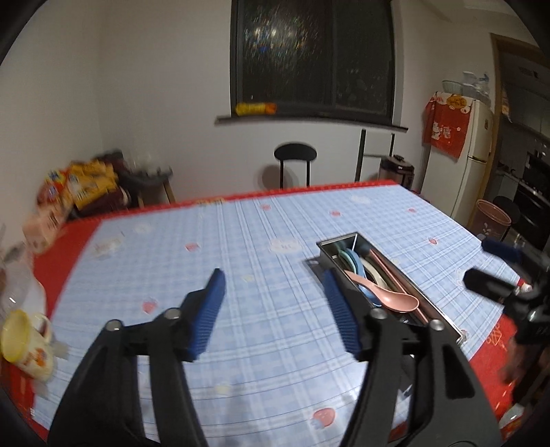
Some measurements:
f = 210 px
As far as I can tell, the surface at x=122, y=204 is 0.697 m from the camera.
Between the surface at x=311, y=175 and the surface at x=173, y=165, the one that lies farther from the camera is the surface at x=311, y=175.
Of the surface at x=294, y=298 and the surface at x=255, y=190, the one nearer the lens is the surface at x=294, y=298.
